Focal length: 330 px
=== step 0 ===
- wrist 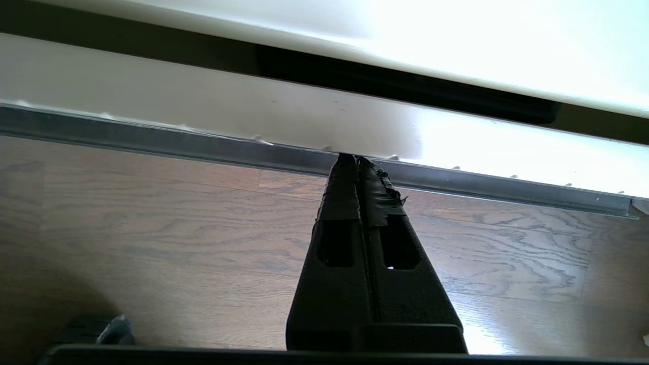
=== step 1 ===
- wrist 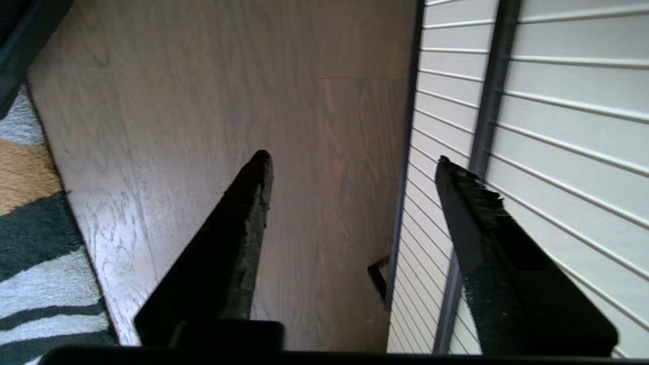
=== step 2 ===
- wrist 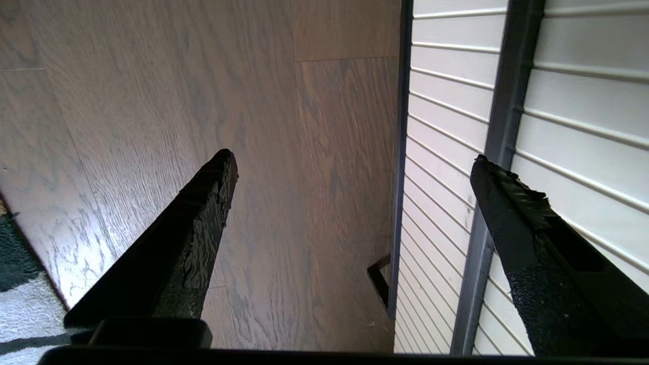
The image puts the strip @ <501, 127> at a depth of 16.8 centimeters.
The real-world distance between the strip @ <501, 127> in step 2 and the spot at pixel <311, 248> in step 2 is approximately 36.5 centimeters.
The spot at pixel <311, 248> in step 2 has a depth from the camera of 49.2 centimeters.
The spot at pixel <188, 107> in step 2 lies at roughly 37.0 centimeters from the camera.
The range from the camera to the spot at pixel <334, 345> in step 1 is 64.7 centimeters.
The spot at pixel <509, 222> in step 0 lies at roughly 56.3 centimeters from the camera.
